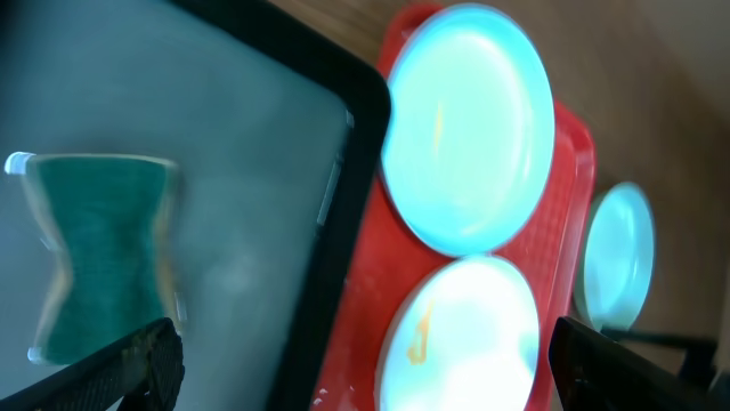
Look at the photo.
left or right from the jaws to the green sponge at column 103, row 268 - left
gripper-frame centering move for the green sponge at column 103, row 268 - 12.7 centimeters left; 3.4 centimeters down
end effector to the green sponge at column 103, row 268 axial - 7.6 centimeters
